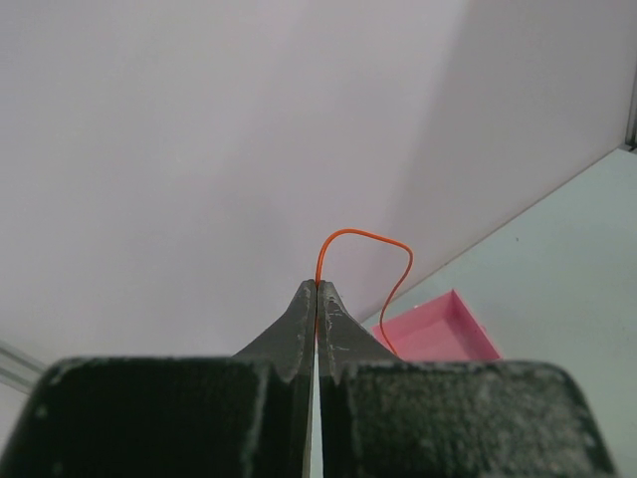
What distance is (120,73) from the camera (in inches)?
16.89

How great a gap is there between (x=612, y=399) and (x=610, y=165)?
525 millimetres

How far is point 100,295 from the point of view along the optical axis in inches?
21.82

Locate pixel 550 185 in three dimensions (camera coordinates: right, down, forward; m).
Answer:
(0.501, -0.123, 0.843)

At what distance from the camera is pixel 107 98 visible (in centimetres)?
43.6

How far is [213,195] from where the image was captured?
0.55m

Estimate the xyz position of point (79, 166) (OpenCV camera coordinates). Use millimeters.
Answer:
(-289, -90, 459)

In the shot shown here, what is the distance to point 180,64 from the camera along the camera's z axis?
448mm

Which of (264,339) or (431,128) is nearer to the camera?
(264,339)

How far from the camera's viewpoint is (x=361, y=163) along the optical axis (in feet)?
2.03

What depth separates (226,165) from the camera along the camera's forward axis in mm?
532

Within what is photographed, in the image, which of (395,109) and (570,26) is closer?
(395,109)

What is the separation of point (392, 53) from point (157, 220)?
0.40 m

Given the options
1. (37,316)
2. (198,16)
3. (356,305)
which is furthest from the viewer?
(356,305)

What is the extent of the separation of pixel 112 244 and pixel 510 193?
28.99 inches

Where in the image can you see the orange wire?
(367, 233)

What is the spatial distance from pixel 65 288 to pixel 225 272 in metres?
0.22

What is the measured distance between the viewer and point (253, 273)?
0.64 m
